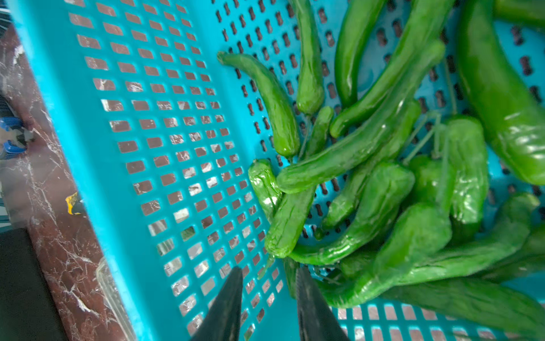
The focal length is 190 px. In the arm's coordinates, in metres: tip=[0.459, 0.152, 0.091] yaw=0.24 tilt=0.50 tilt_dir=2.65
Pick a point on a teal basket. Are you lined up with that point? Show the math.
Teal basket: at (161, 123)
Where the gripper would land: (291, 237)
Offset right in the image ≈ -0.074 m
Offset up in the image ≈ 0.072 m
Image right, in the arm's axes = (cos(yaw), sin(yaw)) = (cos(0.24), sin(0.24)) = (0.971, 0.238)
Image up, in the arm's axes = (-sin(yaw), cos(yaw)) = (-0.238, 0.971)
Move = offset right × image right + offset up × image up = -0.074 × (0.971, 0.238) + 0.072 × (-0.238, 0.971) = (-0.089, 0.052) m
Target = tip + move = (0.459, 0.152) + (-0.089, 0.052) = (0.370, 0.204) m
Distance to move = √((-0.089)² + 0.052²) = 0.103 m
Lined up (within 0.02 m)? 0.103 ≥ 0.02, so no
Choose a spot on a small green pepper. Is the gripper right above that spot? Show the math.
Small green pepper: at (277, 102)
Where the gripper would land: (291, 237)
Offset right in the image ≈ -0.015 m
Offset up in the image ≈ 0.087 m
Image right, in the arm's axes = (cos(yaw), sin(yaw)) = (cos(0.24), sin(0.24)) = (0.971, 0.238)
Image up, in the arm's axes = (-sin(yaw), cos(yaw)) = (-0.238, 0.971)
Move = offset right × image right + offset up × image up = -0.015 × (0.971, 0.238) + 0.087 × (-0.238, 0.971) = (-0.035, 0.081) m
Target = tip + move = (0.459, 0.152) + (-0.035, 0.081) = (0.424, 0.233) m
Distance to move = √((-0.035)² + 0.081²) = 0.088 m
Lined up (within 0.02 m)? 0.088 ≥ 0.02, so no
